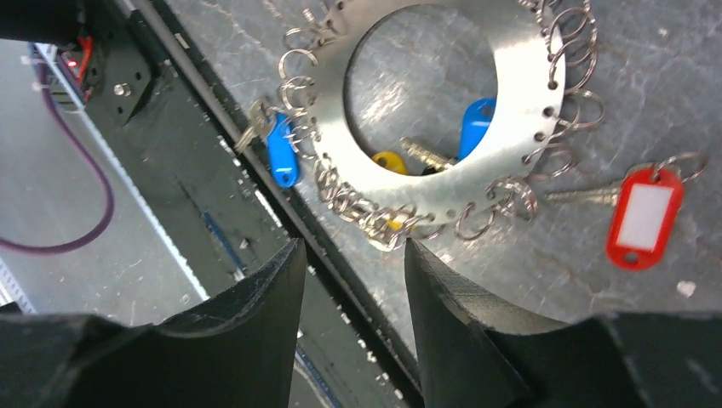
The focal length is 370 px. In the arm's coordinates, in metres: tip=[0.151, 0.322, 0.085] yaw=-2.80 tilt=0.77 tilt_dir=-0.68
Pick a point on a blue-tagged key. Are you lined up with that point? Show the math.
Blue-tagged key: at (479, 112)
Going straight down, the gripper lands at: (412, 206)
Error right in the image ~ 0.036 m
Error up in the image ~ 0.052 m
Image right, in the arm's axes = (cos(yaw), sin(yaw)) = (cos(-2.80), sin(-2.80)) = (-0.942, -0.335)
Image up, in the arm's axes = (-sin(yaw), cos(yaw)) = (0.335, -0.942)
Move = error right * image right + error up * image up = 0.036 * (-0.942, -0.335) + 0.052 * (0.335, -0.942) = (-0.016, -0.061) m
Goal = tip + move = (0.151, 0.322) + (-0.016, -0.061) = (0.135, 0.261) m
Distance to move = sqrt((-0.016)**2 + (-0.061)**2) = 0.063 m
Lined up (within 0.02 m)? 0.063 >= 0.02, so no
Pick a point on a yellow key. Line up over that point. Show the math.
Yellow key: at (386, 159)
Going straight down, the gripper lands at: (412, 206)
Error right in the image ~ -0.016 m
Error up in the image ~ 0.026 m
Image right, in the arm's axes = (cos(yaw), sin(yaw)) = (cos(-2.80), sin(-2.80)) = (-0.942, -0.335)
Image up, in the arm's axes = (-sin(yaw), cos(yaw)) = (0.335, -0.942)
Move = error right * image right + error up * image up = -0.016 * (-0.942, -0.335) + 0.026 * (0.335, -0.942) = (0.024, -0.019) m
Goal = tip + move = (0.151, 0.322) + (0.024, -0.019) = (0.175, 0.303) m
Distance to move = sqrt(0.024**2 + (-0.019)**2) = 0.031 m
Lined up before moving (within 0.02 m)? 0.031 >= 0.02, so no
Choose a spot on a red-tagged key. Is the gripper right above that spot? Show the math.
Red-tagged key: at (650, 195)
Going straight down, the gripper lands at: (412, 206)
Error right in the image ~ 0.110 m
Error up in the image ~ 0.017 m
Image right, in the arm's axes = (cos(yaw), sin(yaw)) = (cos(-2.80), sin(-2.80)) = (-0.942, -0.335)
Image up, in the arm's axes = (-sin(yaw), cos(yaw)) = (0.335, -0.942)
Move = error right * image right + error up * image up = 0.110 * (-0.942, -0.335) + 0.017 * (0.335, -0.942) = (-0.098, -0.053) m
Goal = tip + move = (0.151, 0.322) + (-0.098, -0.053) = (0.053, 0.269) m
Distance to move = sqrt((-0.098)**2 + (-0.053)**2) = 0.111 m
Lined up (within 0.02 m)? 0.111 >= 0.02, so no
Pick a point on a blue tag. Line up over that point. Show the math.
Blue tag: at (282, 155)
Going straight down, the gripper lands at: (412, 206)
Error right in the image ~ -0.091 m
Error up in the image ~ 0.026 m
Image right, in the arm's axes = (cos(yaw), sin(yaw)) = (cos(-2.80), sin(-2.80)) = (-0.942, -0.335)
Image up, in the arm's axes = (-sin(yaw), cos(yaw)) = (0.335, -0.942)
Move = error right * image right + error up * image up = -0.091 * (-0.942, -0.335) + 0.026 * (0.335, -0.942) = (0.094, 0.006) m
Goal = tip + move = (0.151, 0.322) + (0.094, 0.006) = (0.245, 0.328) m
Distance to move = sqrt(0.094**2 + 0.006**2) = 0.094 m
Lined up before moving (within 0.02 m)? 0.094 >= 0.02, so no
